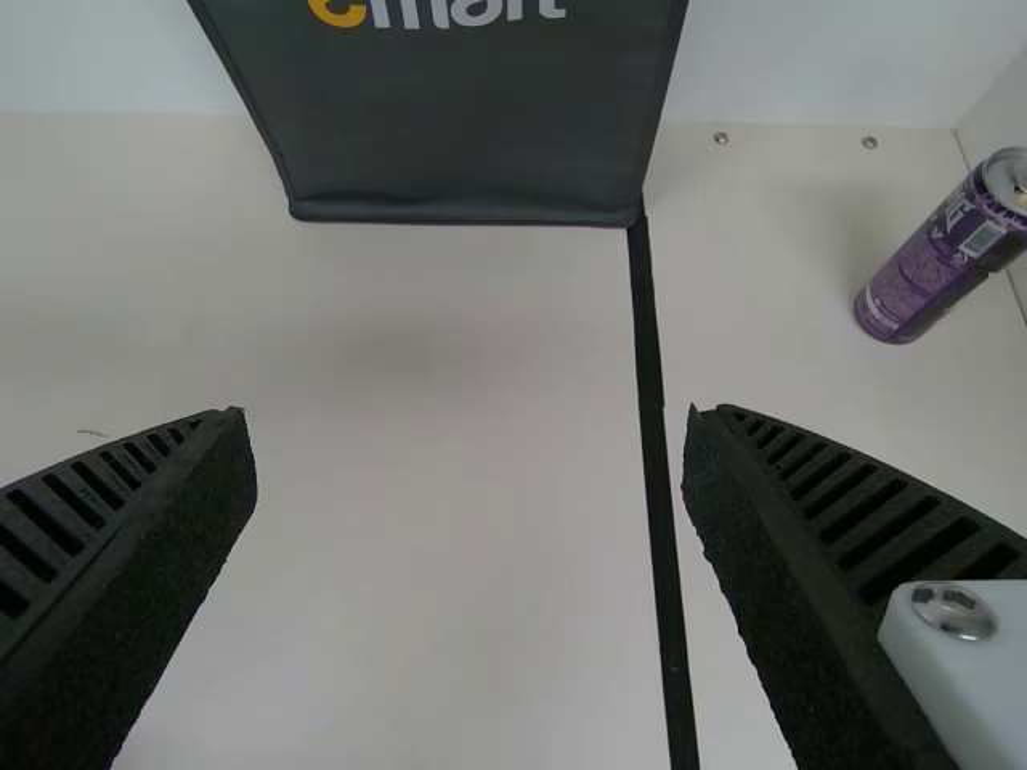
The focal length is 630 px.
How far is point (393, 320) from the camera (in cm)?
49.8
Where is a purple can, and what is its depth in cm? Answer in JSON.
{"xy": [937, 265], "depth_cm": 41.6}
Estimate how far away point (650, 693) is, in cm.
38.9
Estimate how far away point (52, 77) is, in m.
0.56
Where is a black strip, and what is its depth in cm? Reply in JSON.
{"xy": [650, 385], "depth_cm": 47.9}
